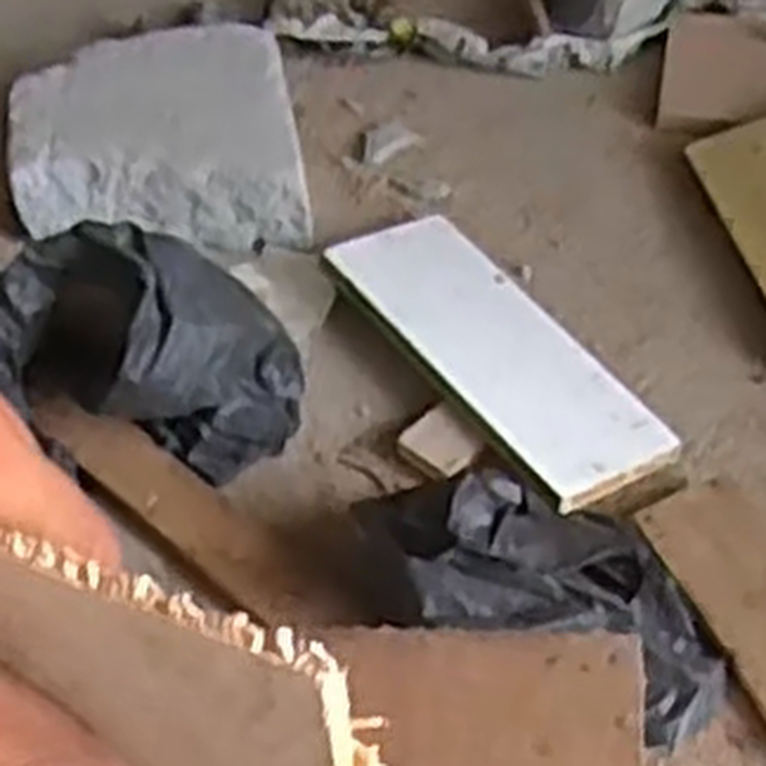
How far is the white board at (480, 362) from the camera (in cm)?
96.4
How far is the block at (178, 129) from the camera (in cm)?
107.2
